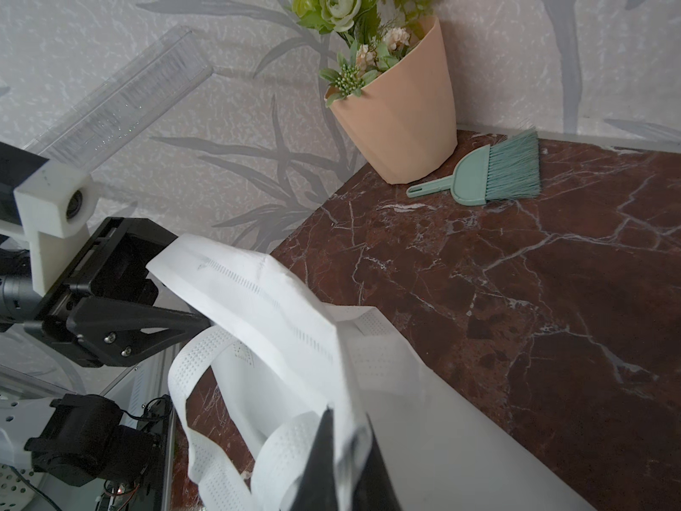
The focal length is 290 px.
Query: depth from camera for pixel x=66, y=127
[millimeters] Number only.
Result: 510
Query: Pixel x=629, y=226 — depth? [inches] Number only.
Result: 11.0
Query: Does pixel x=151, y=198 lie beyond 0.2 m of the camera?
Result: yes
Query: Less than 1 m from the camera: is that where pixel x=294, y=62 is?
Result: yes
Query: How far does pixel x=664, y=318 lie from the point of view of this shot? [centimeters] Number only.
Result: 22.5
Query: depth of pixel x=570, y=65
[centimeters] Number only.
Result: 36.4
